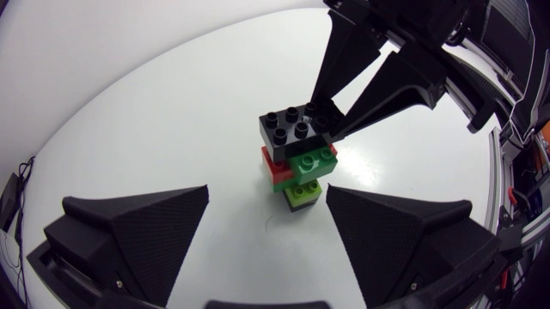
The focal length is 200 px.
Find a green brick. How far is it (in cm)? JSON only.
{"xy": [312, 164], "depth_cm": 13.9}
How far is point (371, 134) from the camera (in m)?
0.28
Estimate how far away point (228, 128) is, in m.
0.29
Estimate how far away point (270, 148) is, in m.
0.14
